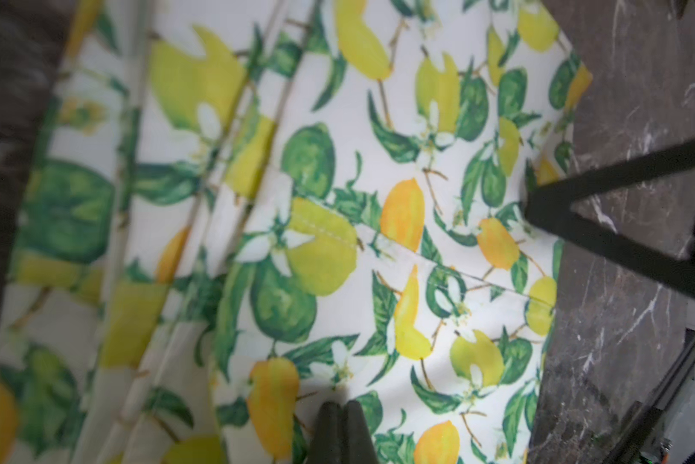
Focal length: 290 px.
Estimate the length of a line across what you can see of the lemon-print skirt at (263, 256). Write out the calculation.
Physical span ≈ 19.8 cm
Edge pixels: (11, 256), (560, 256)
Apparent span = 560 - 11 = 549 px
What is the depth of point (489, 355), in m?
0.120
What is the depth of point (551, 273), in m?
0.144
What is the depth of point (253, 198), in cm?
6.8
